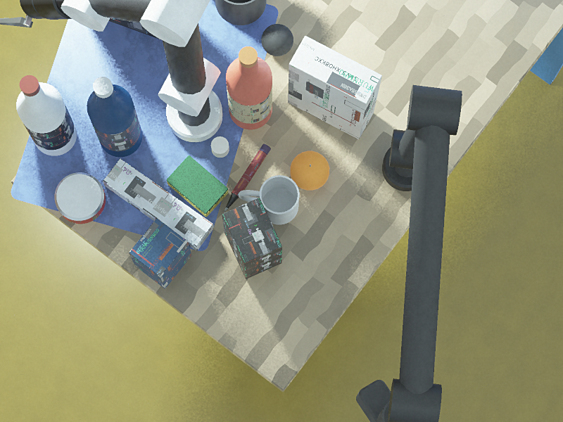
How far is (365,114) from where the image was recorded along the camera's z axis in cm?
261.1

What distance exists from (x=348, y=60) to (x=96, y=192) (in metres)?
0.495

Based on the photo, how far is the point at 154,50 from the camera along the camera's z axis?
2.768 m

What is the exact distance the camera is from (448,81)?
276.0 centimetres

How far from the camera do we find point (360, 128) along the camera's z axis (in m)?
2.665

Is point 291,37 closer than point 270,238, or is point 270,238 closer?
point 270,238

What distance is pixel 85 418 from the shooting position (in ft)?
11.590

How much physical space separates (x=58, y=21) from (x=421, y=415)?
185.1 cm

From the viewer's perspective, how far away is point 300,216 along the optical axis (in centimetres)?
270.6

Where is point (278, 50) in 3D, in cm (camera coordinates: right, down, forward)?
(-0.6, -28.0, 272.4)

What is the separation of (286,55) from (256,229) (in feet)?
1.256

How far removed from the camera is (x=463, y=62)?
2.768 m

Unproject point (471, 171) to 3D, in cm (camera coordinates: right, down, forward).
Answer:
(44.5, -9.3, 366.2)

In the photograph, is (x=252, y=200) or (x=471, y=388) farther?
(x=471, y=388)

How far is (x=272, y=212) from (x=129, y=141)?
0.894 feet

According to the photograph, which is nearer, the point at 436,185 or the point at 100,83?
the point at 436,185

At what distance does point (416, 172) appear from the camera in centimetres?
218.0

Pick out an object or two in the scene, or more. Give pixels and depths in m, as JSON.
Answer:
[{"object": "cap", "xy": [219, 147], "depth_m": 2.703}]
